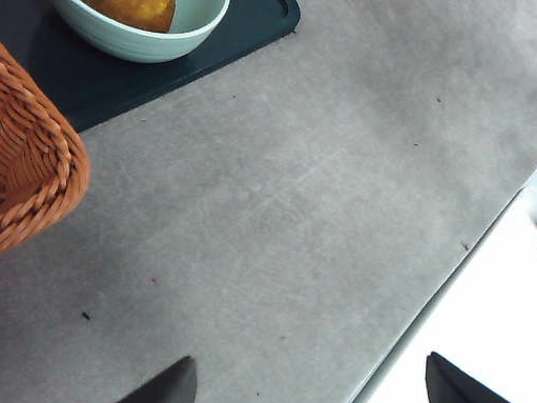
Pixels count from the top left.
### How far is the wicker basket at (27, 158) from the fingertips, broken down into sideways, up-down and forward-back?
Approximately 14.8 cm to the left, 3.0 cm up and 14.4 cm forward.

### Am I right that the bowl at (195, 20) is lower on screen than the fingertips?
No.

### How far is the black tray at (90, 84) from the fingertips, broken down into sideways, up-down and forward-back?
Approximately 14.8 cm to the left, 6.4 cm up and 23.2 cm forward.

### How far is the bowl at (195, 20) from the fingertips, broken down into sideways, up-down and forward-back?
Approximately 8.3 cm to the left, 10.6 cm up and 26.6 cm forward.

